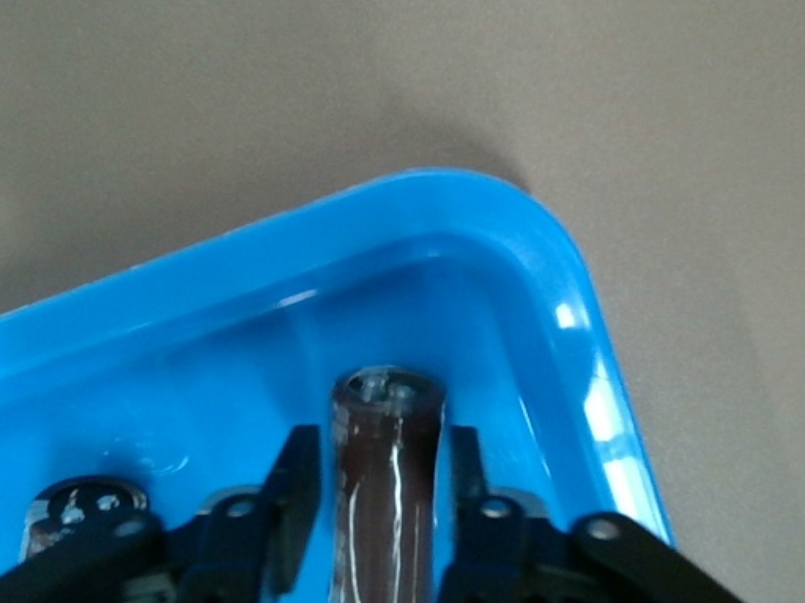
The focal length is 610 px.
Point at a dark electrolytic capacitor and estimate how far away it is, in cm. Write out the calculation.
Location: (386, 406)
Opposite edges: (338, 494), (433, 495)
Span in pixels = √((433 - 338)² + (495 - 494)²) = 95 px
True span ≈ 2.3 cm
Distance = focal length · true span / span in pixels = 610 · 2.3 / 95 = 14.8 cm
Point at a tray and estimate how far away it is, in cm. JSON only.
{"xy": [166, 375], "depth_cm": 17.2}
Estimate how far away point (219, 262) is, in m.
0.136
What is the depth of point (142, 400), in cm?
17.4
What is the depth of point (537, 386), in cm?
16.0
